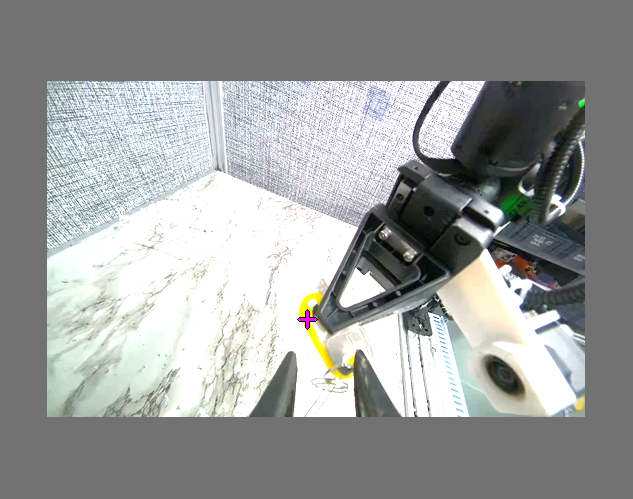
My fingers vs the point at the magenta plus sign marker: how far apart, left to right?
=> Left 0.9 cm.
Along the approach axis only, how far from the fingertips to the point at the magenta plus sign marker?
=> Approximately 2.2 cm.
